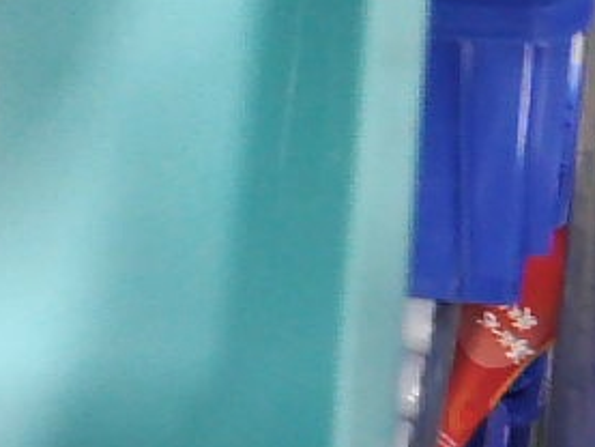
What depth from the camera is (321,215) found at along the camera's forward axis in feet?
0.734

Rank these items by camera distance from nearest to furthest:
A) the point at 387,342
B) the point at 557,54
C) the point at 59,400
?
the point at 387,342 < the point at 59,400 < the point at 557,54

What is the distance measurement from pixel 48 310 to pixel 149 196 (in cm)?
3.1

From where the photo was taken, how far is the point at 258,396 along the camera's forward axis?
221 millimetres

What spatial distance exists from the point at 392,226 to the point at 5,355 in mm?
125

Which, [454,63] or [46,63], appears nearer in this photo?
[46,63]

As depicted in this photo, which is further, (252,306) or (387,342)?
(252,306)

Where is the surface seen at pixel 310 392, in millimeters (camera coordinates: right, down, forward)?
(3, 35, 218)

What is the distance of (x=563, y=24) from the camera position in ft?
1.123

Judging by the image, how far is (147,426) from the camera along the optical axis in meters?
0.220

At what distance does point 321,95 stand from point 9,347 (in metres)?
0.083

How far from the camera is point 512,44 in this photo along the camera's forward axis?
358 millimetres

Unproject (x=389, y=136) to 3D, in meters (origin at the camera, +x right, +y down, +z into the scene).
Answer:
(0.011, -0.010, 0.123)

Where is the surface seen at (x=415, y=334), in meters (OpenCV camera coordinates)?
(0.062, 0.058, 0.555)

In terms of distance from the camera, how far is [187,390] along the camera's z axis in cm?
22.1

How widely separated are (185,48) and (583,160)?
33.9 centimetres

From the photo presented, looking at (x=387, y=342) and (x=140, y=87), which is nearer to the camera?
(x=387, y=342)

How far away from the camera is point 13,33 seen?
22.2 cm

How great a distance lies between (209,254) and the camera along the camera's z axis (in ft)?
0.735

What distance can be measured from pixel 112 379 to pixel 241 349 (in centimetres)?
2.7

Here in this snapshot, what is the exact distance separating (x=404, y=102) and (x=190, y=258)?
4.31 inches

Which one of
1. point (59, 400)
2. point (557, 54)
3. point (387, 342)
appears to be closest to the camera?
point (387, 342)

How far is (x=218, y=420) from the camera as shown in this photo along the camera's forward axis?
0.221m
